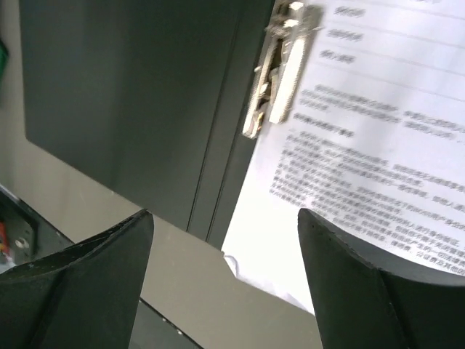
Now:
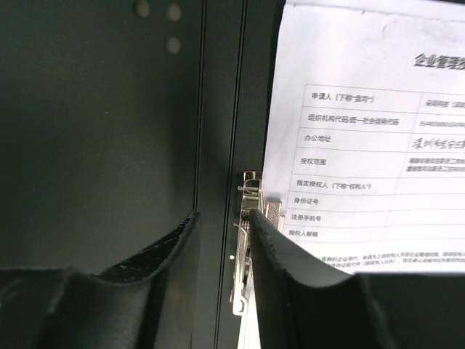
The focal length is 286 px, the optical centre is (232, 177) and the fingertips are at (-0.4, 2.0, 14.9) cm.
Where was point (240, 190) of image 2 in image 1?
out of view
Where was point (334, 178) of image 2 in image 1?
out of view
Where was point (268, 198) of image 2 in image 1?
[309, 7]
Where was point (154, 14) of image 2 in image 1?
out of view
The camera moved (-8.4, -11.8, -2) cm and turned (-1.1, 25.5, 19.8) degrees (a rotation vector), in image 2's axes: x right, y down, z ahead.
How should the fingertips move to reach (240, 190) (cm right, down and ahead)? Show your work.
In image 1: out of view, so can't triangulate
Depth by eye ≈ 17.5 cm
Right of the camera = (x − centre x) × depth ÷ focal length = (240 − 232) × 17.5 ÷ 286 = 0.5 cm
Down from the camera = (y − centre y) × depth ÷ focal length = (190 − 177) × 17.5 ÷ 286 = 0.8 cm
Offset = (right, down, depth) − fingertips = (0.5, 0.8, 17.5) − (-0.4, 2.0, 14.9) = (0.9, -1.2, 2.6) cm
Is that point where the fingertips would close? no
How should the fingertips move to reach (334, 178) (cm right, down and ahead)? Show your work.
In image 1: out of view, so can't triangulate
Depth by eye ≈ 17.8 cm
Right of the camera = (x − centre x) × depth ÷ focal length = (334 − 232) × 17.8 ÷ 286 = 6.3 cm
Down from the camera = (y − centre y) × depth ÷ focal length = (178 − 177) × 17.8 ÷ 286 = 0.1 cm
Offset = (right, down, depth) − fingertips = (6.3, 0.1, 17.8) − (-0.4, 2.0, 14.9) = (6.7, -1.9, 2.9) cm
Is that point where the fingertips would close? no
